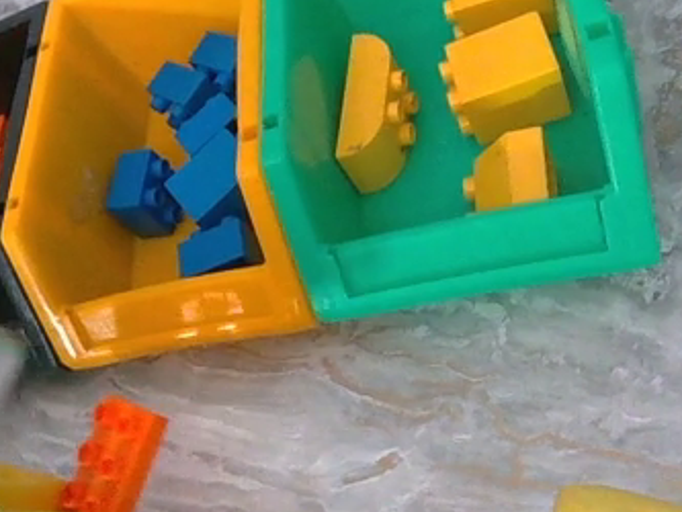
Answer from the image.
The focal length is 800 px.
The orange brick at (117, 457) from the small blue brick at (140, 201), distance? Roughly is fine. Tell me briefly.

Around 5 inches.

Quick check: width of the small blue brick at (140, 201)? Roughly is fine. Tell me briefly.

roughly 1 inch

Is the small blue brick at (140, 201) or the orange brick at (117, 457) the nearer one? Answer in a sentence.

The orange brick is nearer.

